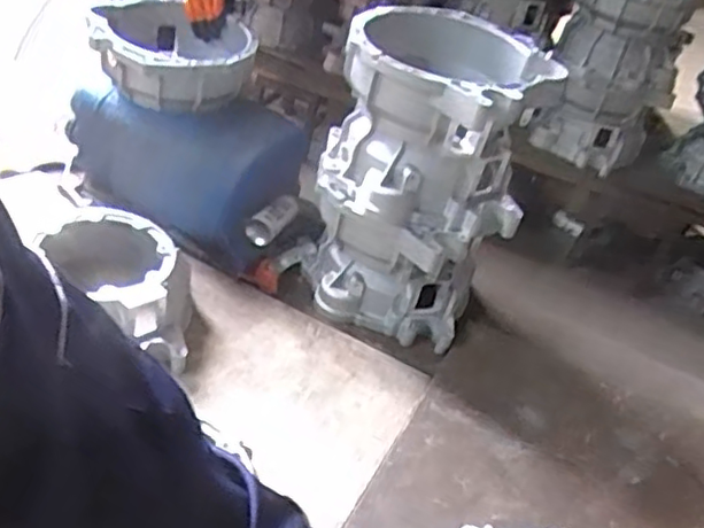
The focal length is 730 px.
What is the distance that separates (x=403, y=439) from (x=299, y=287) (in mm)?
404

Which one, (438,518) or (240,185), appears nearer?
(438,518)

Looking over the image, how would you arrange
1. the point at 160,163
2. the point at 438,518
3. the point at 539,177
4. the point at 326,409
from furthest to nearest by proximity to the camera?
the point at 539,177 > the point at 160,163 > the point at 326,409 > the point at 438,518

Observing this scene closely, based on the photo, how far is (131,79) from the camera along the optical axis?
1396 mm

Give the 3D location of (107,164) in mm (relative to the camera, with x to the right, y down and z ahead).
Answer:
(-527, -215, 1530)

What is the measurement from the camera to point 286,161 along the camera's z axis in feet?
5.10

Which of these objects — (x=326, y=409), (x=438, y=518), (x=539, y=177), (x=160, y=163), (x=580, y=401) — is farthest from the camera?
(x=539, y=177)

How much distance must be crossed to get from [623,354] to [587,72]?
91.9 centimetres

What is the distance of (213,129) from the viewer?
1456 millimetres

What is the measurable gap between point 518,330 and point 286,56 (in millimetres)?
1512

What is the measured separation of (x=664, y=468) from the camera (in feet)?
4.14

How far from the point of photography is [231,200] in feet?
4.76

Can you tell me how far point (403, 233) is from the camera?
1242mm

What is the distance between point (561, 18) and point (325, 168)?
155.5cm

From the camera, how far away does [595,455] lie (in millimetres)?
1259

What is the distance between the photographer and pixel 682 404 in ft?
4.77

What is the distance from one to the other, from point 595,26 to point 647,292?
3.414 feet

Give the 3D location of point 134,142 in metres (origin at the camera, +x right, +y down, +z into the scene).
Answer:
(-0.462, -0.258, 1.518)

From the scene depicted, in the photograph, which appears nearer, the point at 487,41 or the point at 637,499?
the point at 637,499

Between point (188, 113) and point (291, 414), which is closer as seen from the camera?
point (291, 414)

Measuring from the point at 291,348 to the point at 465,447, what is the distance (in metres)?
0.35

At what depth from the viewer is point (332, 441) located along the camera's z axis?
3.897ft

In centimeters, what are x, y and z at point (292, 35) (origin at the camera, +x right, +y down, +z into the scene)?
(-21.0, -78.9, 253.0)
